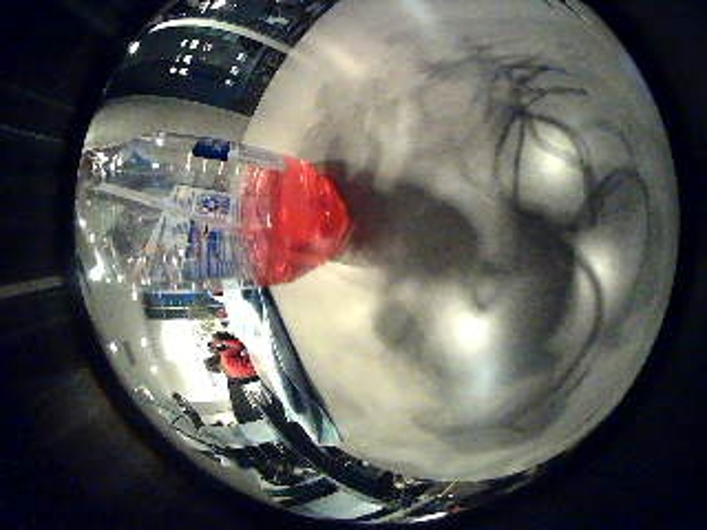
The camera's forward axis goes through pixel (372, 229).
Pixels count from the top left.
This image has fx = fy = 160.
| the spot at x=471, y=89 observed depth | 2.5 inches |
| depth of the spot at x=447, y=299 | 2.6 inches |
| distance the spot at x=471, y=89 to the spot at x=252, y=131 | 23.8 inches |
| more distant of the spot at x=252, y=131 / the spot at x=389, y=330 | the spot at x=252, y=131 |
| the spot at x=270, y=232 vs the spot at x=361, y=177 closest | the spot at x=270, y=232 |
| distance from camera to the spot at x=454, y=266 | 2.6 inches |
